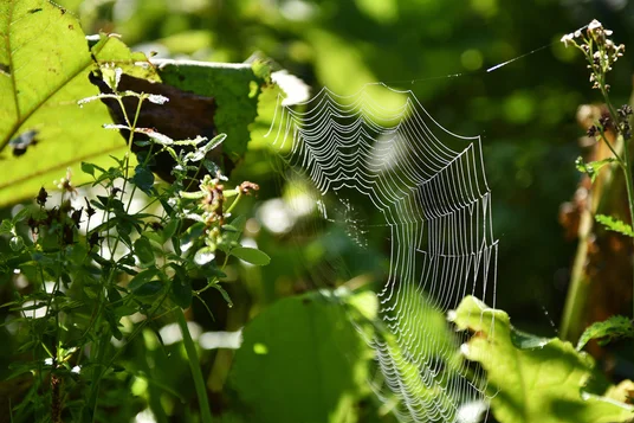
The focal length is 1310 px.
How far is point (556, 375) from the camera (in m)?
0.970
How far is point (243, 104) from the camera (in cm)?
99.6
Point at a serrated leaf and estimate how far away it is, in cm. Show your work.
Position in the image: (606, 331)
Edges: (578, 340), (632, 322)
Span in the image = √((632 - 578)² + (340 - 322)²) = 57 px
Real span ≈ 3.5 cm
Depth = focal length × real span / span in the image = 1310 × 3.5 / 57 = 80.4 cm
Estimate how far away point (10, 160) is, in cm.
100.9
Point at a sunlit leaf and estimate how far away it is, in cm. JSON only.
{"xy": [616, 225], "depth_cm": 81.8}
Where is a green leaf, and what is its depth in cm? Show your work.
Position in the image: (222, 93)
Edges: (170, 59), (248, 138)
Span in the image = √((248 - 170)² + (138 - 59)²) = 111 px
Real span ≈ 8.4 cm
Depth = focal length × real span / span in the image = 1310 × 8.4 / 111 = 99.1 cm
